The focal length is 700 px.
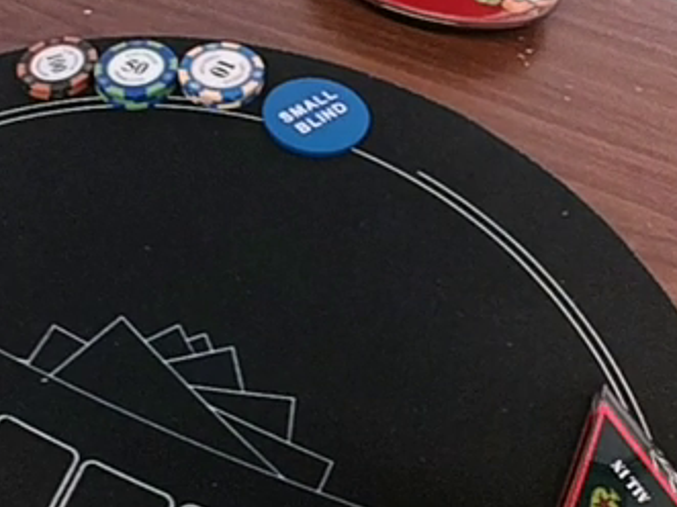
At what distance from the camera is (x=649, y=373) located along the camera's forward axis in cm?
25.9

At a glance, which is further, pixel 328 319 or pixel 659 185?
pixel 659 185

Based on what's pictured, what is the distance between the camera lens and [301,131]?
1.001ft

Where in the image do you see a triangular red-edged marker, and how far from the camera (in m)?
[622, 485], 0.225 m

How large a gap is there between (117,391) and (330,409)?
7.4 centimetres

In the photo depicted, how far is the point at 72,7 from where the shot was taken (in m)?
0.348

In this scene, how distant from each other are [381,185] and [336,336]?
7.6 centimetres

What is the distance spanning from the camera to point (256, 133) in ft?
0.998

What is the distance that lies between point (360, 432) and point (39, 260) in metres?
0.138

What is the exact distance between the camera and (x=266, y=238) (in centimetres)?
27.3

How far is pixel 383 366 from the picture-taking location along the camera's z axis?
24.7cm

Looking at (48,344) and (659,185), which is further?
(659,185)

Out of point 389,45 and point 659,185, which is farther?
point 389,45

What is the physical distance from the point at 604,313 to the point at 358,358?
106mm

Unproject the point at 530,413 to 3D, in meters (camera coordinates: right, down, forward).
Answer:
(0.070, 0.059, 0.243)

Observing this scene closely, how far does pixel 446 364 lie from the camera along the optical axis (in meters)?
0.251

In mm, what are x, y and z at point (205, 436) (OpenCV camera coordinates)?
(-44, 61, 224)

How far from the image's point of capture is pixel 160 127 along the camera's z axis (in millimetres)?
300
